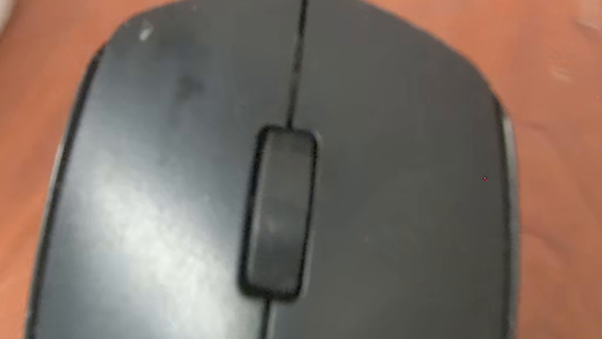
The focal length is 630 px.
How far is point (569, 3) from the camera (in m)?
0.266
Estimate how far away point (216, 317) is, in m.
0.068
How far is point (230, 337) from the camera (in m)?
0.067
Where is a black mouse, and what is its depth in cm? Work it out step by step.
Pixel: (270, 335)
Endpoints: (29, 319), (512, 319)
Size in the image = 512 − 29 = 483 px
Physical size ≈ 5.4 cm
Distance from the camera = focal length × physical size / size in the image = 630 × 5.4 / 483 = 7.0 cm
